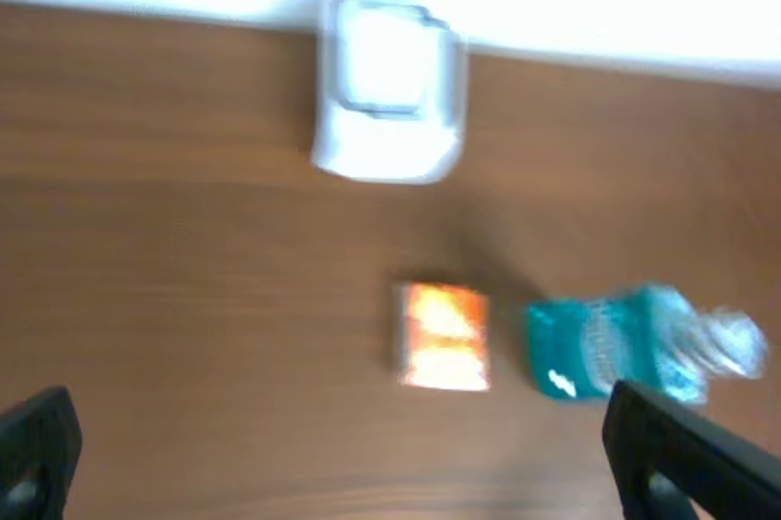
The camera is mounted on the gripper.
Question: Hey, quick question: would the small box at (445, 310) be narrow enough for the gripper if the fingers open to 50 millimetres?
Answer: no

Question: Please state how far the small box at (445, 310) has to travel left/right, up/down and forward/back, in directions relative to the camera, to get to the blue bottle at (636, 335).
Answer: 106 millimetres right, 4 millimetres down, 72 millimetres back

